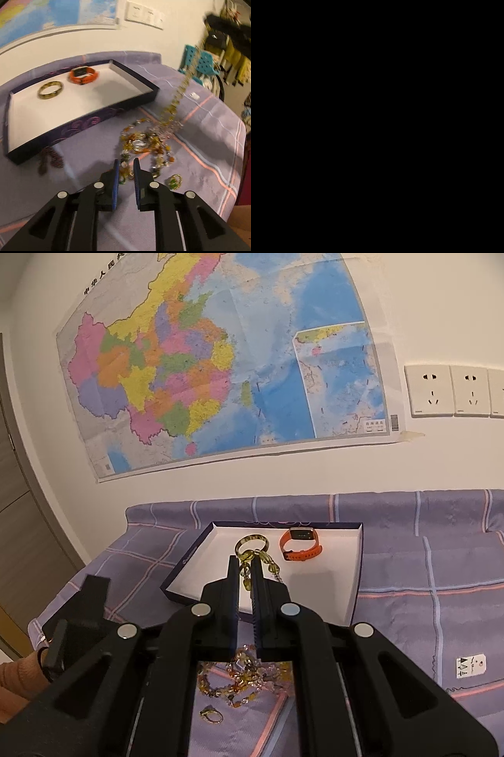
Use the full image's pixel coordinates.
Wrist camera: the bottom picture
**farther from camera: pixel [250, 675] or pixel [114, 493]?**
pixel [114, 493]

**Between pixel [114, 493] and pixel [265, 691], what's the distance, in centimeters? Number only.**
80.6

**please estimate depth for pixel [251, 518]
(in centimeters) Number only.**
52.5

